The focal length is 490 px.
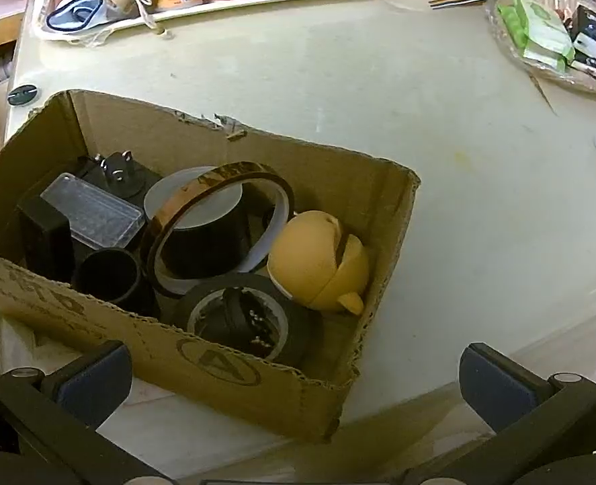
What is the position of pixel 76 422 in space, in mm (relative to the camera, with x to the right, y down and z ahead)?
(-35, 29, 71)

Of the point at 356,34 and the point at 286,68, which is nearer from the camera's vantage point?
the point at 286,68

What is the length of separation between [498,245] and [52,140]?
12.37 inches

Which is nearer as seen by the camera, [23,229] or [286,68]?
[23,229]

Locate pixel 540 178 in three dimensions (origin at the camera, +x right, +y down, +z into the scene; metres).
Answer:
(0.201, -0.052, 0.382)

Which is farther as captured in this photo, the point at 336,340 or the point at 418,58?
the point at 418,58

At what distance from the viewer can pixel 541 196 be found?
0.369 m

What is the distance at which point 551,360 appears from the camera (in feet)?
0.997

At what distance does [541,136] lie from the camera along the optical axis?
0.416 meters

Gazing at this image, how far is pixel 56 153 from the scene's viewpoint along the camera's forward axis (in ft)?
1.014

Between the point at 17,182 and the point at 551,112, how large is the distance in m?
0.466

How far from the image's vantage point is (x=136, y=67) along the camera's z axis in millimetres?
452

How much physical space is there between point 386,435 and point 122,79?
382 millimetres

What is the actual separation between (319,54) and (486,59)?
185mm

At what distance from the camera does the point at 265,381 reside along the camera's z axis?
0.198m

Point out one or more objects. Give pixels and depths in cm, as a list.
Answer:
- table (372, 81): 45.2 cm
- cardboard box (197, 364): 21.2 cm

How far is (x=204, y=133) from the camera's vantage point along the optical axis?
11.58 inches

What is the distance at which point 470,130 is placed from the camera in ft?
1.358
